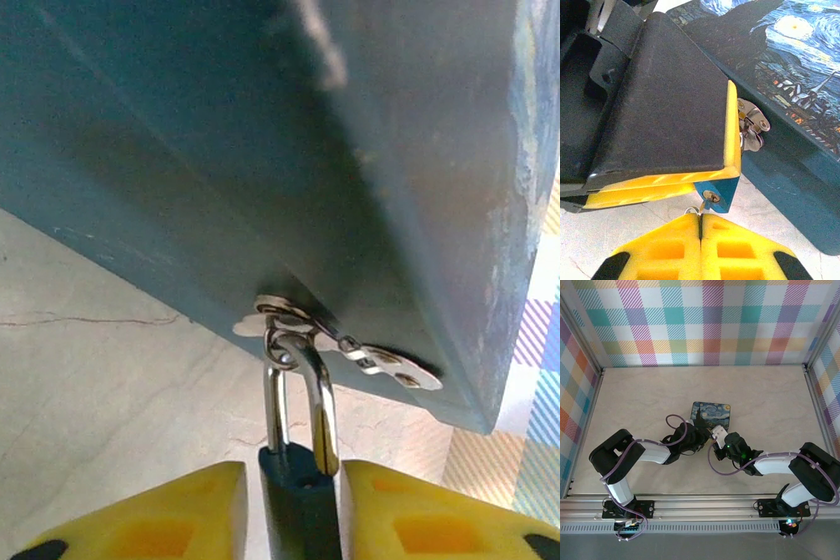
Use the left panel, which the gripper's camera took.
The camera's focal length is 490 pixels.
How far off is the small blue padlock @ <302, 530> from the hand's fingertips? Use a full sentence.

Measured from the fingertips, the small blue padlock @ <302, 530> is 0.012 m away.

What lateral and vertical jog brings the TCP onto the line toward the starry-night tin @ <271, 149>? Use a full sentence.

The planar move that aligns the end effector with the starry-night tin @ <271, 149> is 0.002 m left and 0.066 m up.

